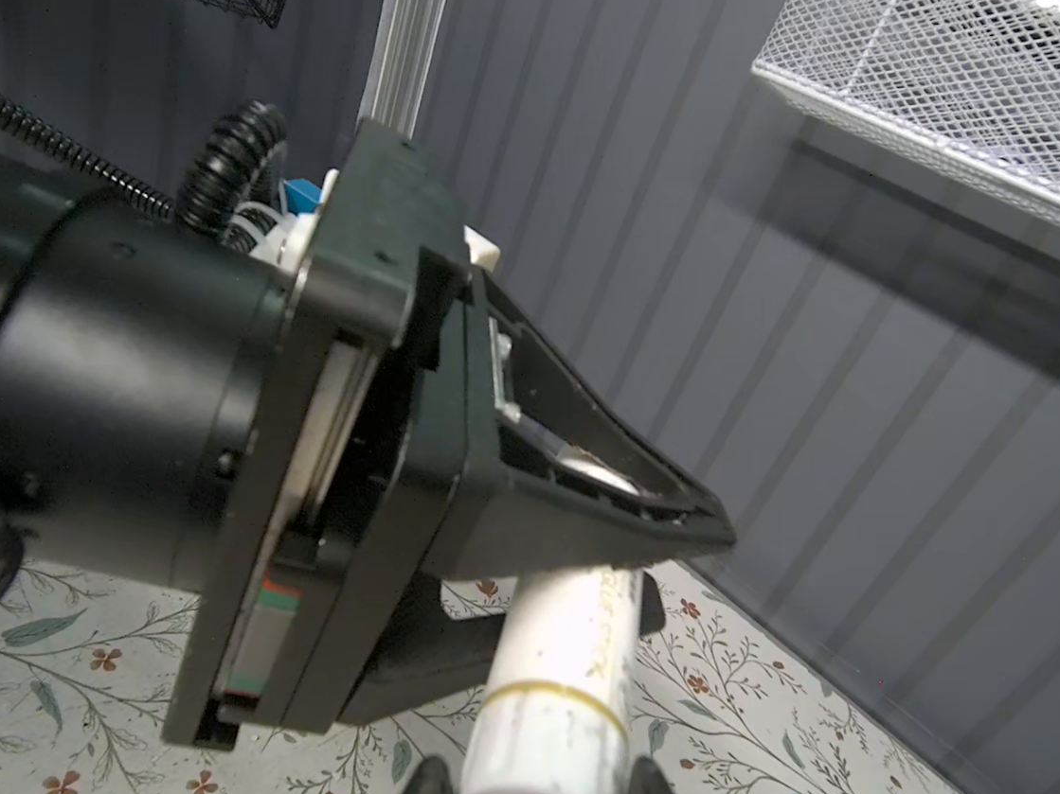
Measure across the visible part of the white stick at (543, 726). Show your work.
Actual span ≈ 2.4 cm
Edge pixels: (477, 719), (627, 737)
Apparent span = sqrt((627 - 477)^2 + (737 - 719)^2) = 151 px
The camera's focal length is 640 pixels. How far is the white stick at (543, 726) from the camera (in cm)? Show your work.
Distance from the camera = focal length * actual span / apparent span = 640 * 2.4 / 151 = 10.2 cm
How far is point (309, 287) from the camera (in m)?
0.071
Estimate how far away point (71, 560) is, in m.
0.096
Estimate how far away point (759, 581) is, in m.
0.584
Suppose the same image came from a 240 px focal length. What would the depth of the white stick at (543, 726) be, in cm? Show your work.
Distance from the camera = focal length * actual span / apparent span = 240 * 2.4 / 151 = 3.8 cm
